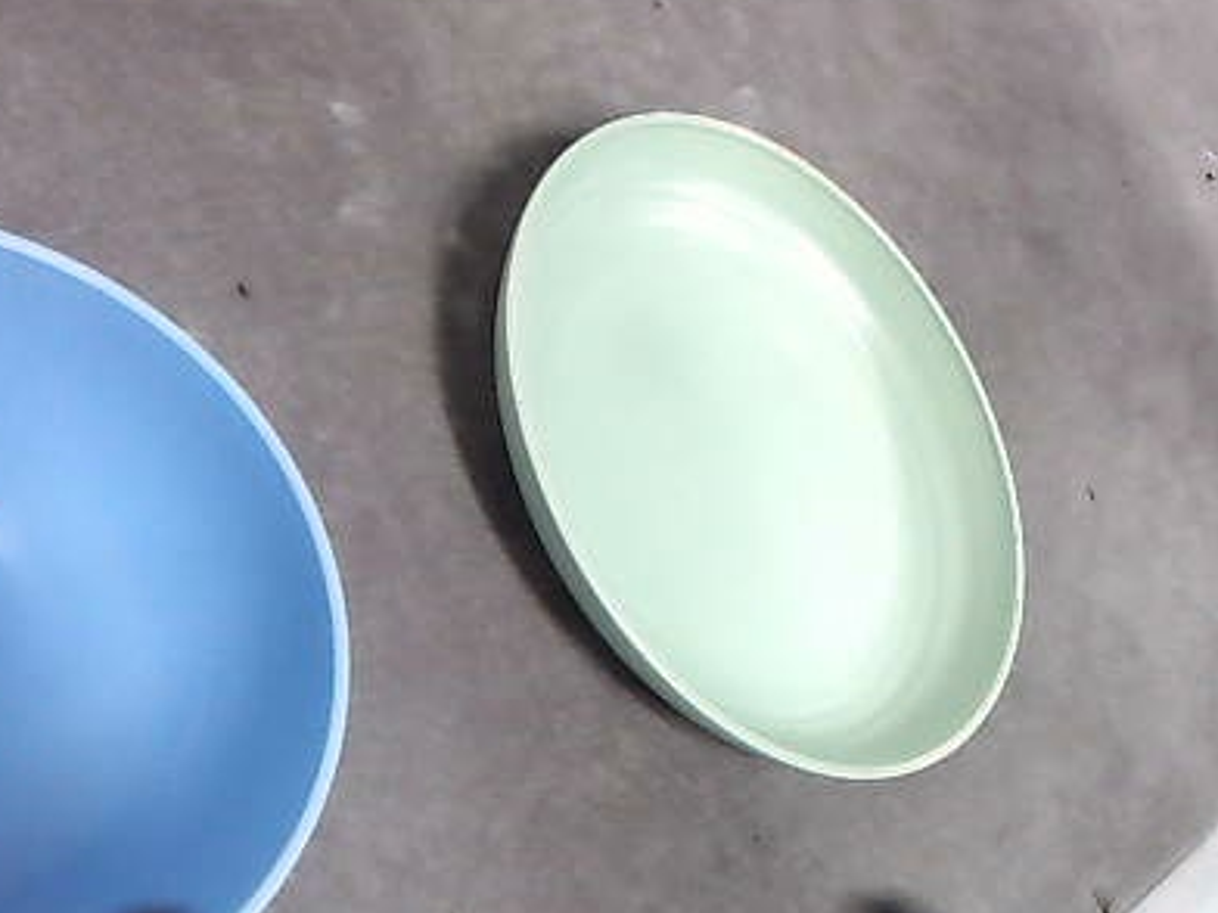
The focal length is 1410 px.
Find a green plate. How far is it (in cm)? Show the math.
Position in the image: (759, 451)
Opposite edges: (597, 132), (915, 768)
Size in pixels = sqrt((915 - 597)^2 + (768 - 132)^2) = 711 px
Actual size: about 19.3 cm
Distance from the camera = focal length * actual size / size in pixels = 1410 * 19.3 / 711 = 38.3 cm
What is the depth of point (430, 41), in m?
0.395
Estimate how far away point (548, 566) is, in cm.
36.0
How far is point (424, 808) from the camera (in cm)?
31.7
